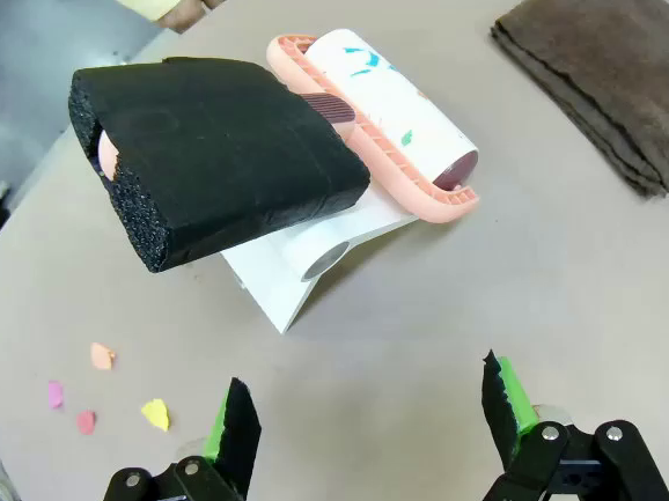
Is the pink-framed lint roller at (403, 111) further back in the scene than point (545, 160)? (Y/N) N.
What's the camera depth reading for point (123, 280)? A rough figure will do. Tell me briefly. That's 27 cm.
what is distance of point (646, 330) to the camera
A rough figure will do. Tell me briefly. It's 20 cm away.
How far away does point (492, 156) sit from the point where this was shot? A rough figure will do. Tell me briefly. 24 cm.
What depth would a depth sensor at the camera report for point (407, 461)? A rough figure will do. Tell me briefly. Looks like 22 cm.
depth from camera for point (379, 317)
A rough figure will do. Tell me briefly. Close to 23 cm.
what depth is point (612, 93) at
A rough figure will do. Tell me briefly. Roughly 21 cm from the viewpoint.
Please estimate how far point (492, 156) lies from the pink-framed lint roller at (403, 111). A rough figure will do. Tell me briefly. 8 cm or so.
